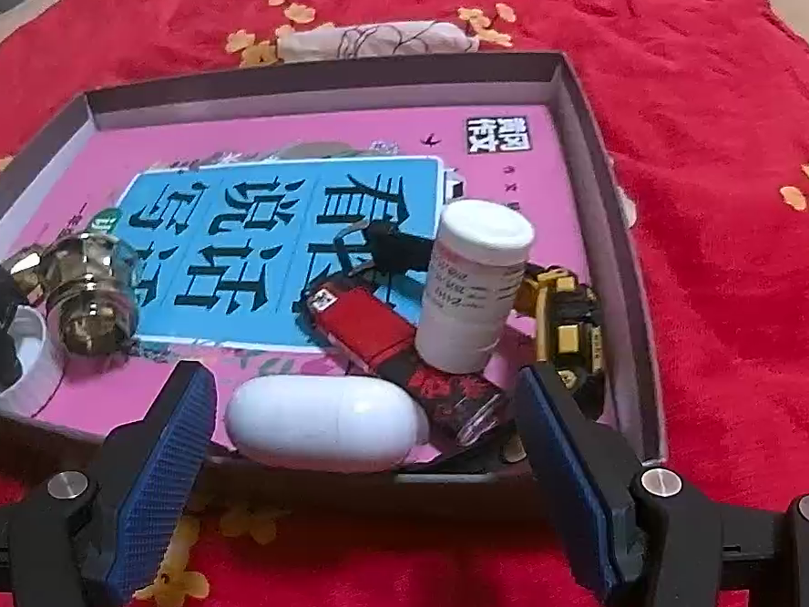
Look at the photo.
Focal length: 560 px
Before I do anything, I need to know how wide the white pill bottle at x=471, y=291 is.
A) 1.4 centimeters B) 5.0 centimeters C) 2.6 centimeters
C

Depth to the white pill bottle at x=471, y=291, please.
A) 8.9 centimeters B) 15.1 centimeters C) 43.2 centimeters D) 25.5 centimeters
B

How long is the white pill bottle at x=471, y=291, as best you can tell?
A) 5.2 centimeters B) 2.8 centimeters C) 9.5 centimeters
A

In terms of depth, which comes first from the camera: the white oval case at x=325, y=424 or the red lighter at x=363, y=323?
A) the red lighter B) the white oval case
B

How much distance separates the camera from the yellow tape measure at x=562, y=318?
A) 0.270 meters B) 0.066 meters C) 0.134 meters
C

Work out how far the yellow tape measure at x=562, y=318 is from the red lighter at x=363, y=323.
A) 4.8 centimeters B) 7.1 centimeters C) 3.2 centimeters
B

